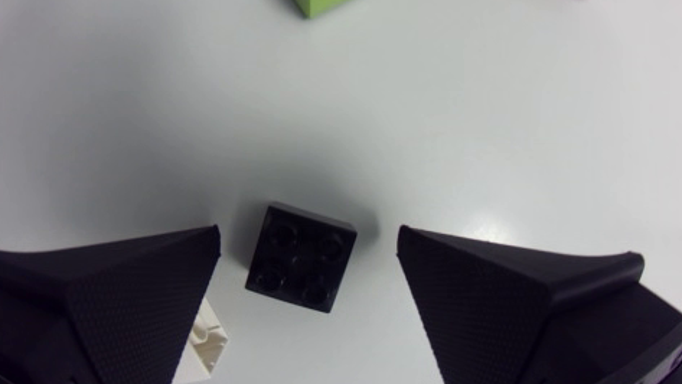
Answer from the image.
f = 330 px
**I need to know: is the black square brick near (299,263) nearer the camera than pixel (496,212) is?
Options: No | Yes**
Yes

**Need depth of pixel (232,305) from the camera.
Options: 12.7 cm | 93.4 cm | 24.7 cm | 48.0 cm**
12.7 cm

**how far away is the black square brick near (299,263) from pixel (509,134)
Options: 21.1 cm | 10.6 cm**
10.6 cm

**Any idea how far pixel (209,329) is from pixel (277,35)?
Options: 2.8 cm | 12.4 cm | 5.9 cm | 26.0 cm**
12.4 cm

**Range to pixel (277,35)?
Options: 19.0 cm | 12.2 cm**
12.2 cm

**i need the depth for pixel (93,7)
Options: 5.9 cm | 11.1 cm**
11.1 cm

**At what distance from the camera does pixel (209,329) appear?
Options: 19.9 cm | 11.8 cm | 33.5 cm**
11.8 cm

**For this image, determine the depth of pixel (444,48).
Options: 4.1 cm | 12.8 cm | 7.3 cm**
12.8 cm

